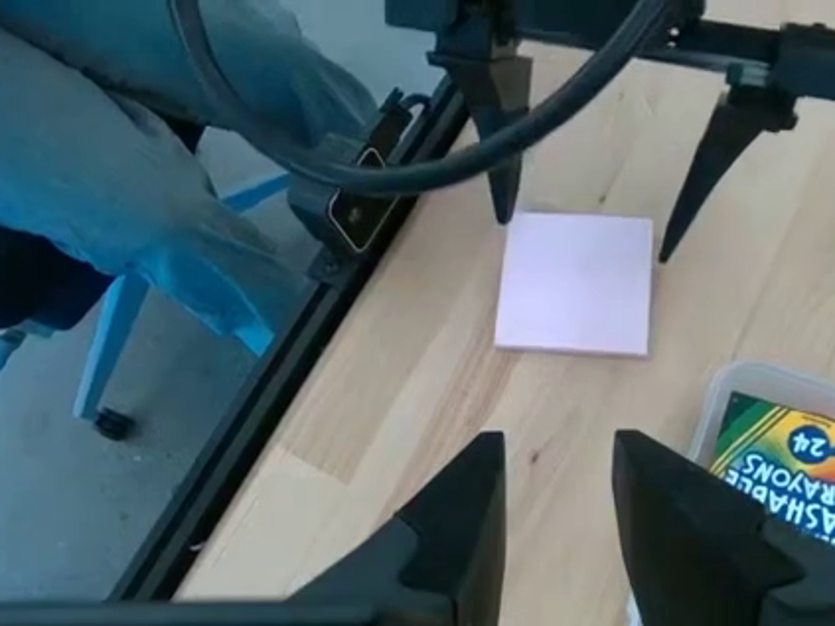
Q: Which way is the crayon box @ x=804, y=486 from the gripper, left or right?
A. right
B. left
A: A
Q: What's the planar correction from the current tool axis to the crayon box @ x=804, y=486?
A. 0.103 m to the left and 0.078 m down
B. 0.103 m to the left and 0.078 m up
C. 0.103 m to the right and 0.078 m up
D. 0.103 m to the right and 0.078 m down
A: D
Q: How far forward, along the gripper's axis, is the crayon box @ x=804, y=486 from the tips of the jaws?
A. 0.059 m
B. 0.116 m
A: B
